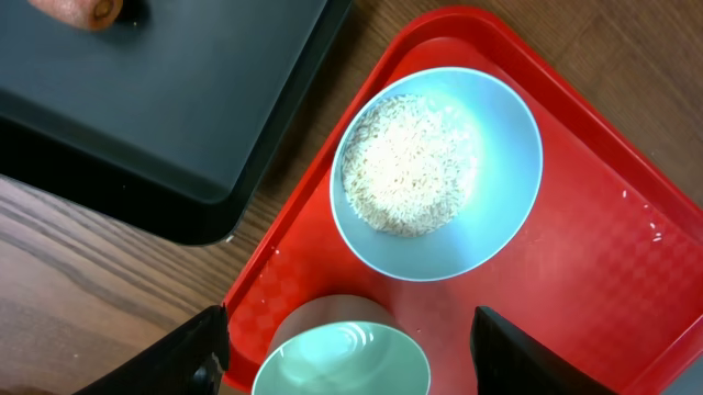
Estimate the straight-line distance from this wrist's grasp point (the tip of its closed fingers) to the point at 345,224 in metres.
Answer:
0.111

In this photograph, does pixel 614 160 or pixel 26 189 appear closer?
pixel 26 189

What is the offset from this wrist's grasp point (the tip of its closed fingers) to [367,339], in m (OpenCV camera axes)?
(0.013, 0.076, 0.183)

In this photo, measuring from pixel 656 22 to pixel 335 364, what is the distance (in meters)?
0.332

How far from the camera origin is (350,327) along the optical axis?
0.272 meters

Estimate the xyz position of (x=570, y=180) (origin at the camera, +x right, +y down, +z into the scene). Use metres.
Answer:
(0.160, -0.014, 0.259)

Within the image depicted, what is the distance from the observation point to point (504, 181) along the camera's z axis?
0.220m

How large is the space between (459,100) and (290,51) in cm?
10.3

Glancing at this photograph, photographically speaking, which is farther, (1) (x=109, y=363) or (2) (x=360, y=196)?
(1) (x=109, y=363)

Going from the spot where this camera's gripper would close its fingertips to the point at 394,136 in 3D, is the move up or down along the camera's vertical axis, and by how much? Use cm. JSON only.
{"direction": "up", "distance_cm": 7.1}

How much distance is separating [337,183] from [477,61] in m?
0.116

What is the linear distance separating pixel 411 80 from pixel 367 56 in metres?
0.038

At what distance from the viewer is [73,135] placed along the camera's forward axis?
19.7 cm

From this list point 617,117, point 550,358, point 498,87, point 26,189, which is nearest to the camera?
point 550,358

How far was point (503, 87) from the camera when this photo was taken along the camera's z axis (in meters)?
0.179

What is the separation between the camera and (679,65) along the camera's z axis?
246 mm

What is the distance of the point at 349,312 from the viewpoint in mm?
227

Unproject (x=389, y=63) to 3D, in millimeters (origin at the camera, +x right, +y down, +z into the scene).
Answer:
(21, -77, 201)

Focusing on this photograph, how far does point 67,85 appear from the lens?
0.189 metres

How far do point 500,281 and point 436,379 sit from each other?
105 mm

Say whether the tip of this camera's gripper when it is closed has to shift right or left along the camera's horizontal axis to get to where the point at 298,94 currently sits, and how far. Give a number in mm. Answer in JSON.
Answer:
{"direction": "left", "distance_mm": 29}

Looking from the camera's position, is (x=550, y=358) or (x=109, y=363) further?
(x=109, y=363)

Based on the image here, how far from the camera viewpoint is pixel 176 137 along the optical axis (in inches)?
8.14

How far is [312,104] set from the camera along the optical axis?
215 mm

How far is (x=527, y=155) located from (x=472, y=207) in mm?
52

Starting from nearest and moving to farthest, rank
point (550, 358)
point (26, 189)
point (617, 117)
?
point (550, 358) < point (26, 189) < point (617, 117)

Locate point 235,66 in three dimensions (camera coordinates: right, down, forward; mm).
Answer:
(-65, -74, 199)
